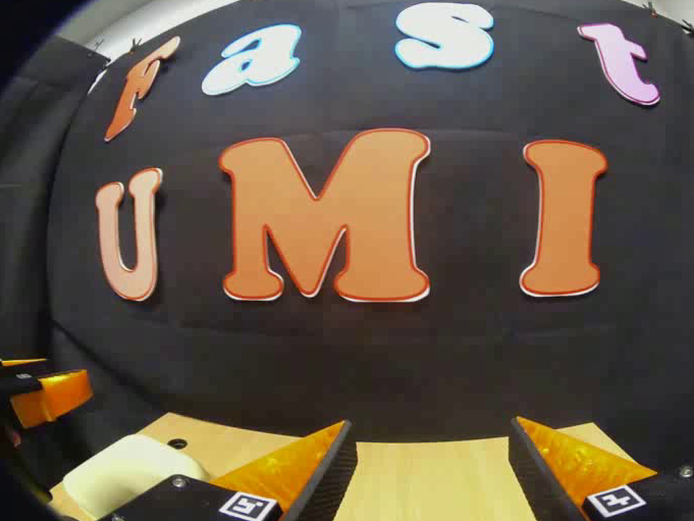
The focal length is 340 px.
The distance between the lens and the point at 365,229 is 53 centimetres.
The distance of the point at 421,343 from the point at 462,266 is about 17 centimetres.
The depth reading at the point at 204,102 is 56 centimetres.
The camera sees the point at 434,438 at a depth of 60 centimetres.
